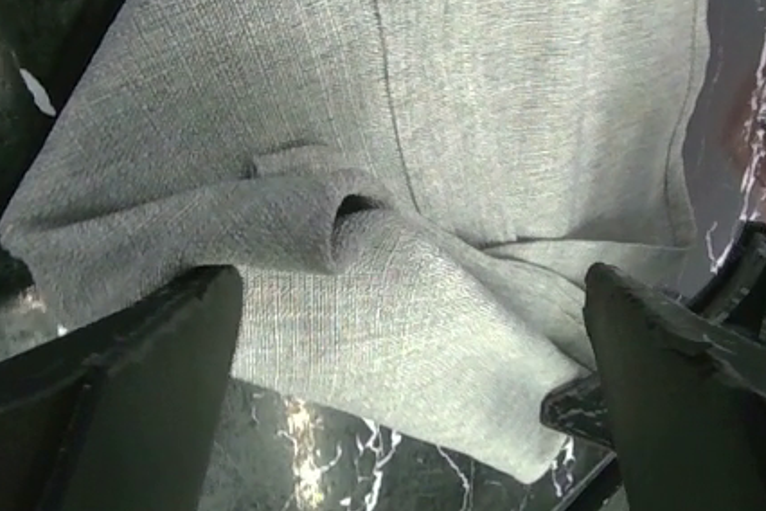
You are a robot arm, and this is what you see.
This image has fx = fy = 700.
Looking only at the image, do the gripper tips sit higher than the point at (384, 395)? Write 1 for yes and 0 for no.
1

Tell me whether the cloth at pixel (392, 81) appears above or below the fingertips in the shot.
above

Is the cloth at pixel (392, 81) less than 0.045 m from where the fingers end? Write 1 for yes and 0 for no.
0

